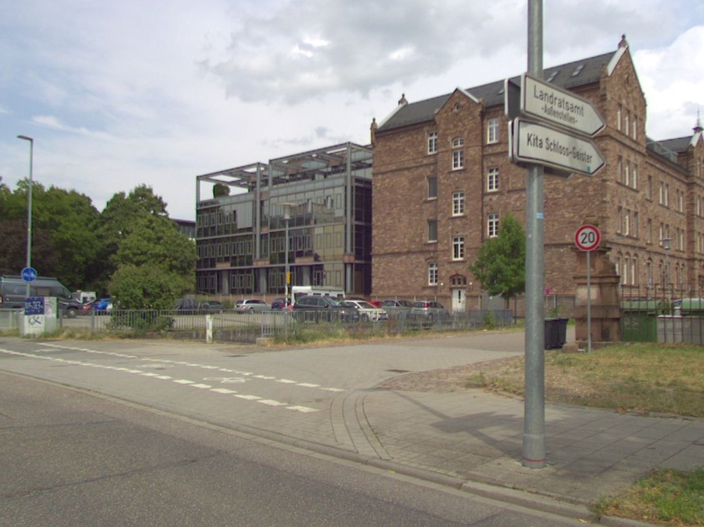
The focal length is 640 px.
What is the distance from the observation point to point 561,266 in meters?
49.5

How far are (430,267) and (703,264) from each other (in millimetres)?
30774

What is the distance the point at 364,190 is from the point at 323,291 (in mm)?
15396

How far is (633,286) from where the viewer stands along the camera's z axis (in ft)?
55.4

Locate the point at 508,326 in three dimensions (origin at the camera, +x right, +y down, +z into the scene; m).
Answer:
(8.71, 3.43, 35.85)

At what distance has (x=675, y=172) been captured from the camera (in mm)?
64030

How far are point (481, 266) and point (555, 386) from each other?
115 feet

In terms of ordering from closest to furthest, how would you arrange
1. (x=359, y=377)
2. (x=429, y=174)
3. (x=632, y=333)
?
1. (x=359, y=377)
2. (x=632, y=333)
3. (x=429, y=174)

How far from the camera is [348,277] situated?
63.9m

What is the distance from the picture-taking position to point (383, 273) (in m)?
60.8

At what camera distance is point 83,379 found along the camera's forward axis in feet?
37.7

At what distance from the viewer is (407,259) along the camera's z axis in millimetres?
59187

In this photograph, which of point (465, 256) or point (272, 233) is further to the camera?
point (272, 233)

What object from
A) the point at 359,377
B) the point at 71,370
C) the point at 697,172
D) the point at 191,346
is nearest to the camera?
the point at 359,377

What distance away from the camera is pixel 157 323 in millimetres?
25734

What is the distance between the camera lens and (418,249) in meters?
58.4

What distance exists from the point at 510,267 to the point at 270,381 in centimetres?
3526

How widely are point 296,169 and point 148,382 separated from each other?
6626cm

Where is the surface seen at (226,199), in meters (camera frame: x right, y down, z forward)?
(-15.06, -7.39, 76.93)

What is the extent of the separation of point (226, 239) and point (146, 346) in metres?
56.2

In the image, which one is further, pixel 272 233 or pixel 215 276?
pixel 215 276

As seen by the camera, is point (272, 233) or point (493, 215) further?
point (272, 233)

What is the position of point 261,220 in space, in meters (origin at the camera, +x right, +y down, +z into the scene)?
(-10.34, -4.83, 73.82)
